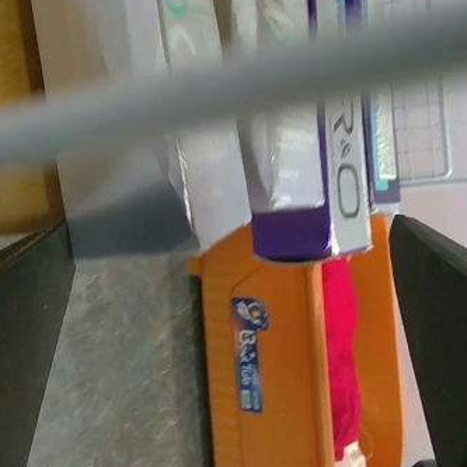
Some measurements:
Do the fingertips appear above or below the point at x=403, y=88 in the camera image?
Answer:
In the camera image, the fingertips are below the point at x=403, y=88.
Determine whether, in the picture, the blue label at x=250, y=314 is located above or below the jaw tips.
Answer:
The blue label at x=250, y=314 appears below the jaw tips in the picture.
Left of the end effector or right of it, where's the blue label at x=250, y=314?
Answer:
Horizontally, the blue label at x=250, y=314 is offset from the gripper to the right.
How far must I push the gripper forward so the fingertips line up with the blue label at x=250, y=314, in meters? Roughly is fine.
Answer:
The remaining forward travel before the fingers are even with the blue label at x=250, y=314 is 0.16m.
